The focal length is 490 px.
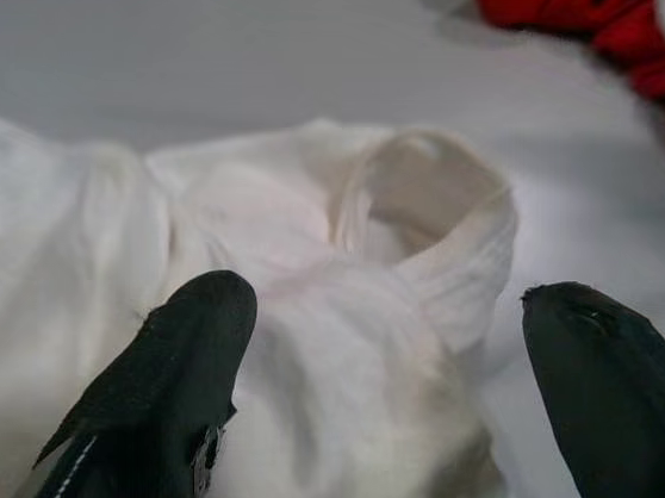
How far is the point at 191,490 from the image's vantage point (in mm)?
69

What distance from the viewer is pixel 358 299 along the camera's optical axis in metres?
0.128

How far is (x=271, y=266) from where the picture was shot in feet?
0.498

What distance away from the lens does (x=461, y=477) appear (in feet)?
0.337

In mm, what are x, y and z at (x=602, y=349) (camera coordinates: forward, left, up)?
(71, -41, -15)

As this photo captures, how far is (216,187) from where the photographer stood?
0.185 meters

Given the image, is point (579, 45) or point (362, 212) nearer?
point (362, 212)

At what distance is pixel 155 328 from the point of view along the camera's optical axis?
74mm

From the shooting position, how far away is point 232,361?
0.291 ft

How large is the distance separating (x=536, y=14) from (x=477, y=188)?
0.206 meters

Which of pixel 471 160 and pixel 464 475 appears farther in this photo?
pixel 471 160

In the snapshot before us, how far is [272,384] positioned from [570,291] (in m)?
0.067

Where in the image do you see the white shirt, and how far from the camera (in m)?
(317, 334), 0.118 m

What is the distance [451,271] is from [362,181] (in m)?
0.050

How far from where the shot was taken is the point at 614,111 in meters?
0.249

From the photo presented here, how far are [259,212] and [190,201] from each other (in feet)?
0.085

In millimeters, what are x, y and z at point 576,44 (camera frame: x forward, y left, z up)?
(295, -152, 127)

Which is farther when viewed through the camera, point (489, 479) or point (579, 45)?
point (579, 45)
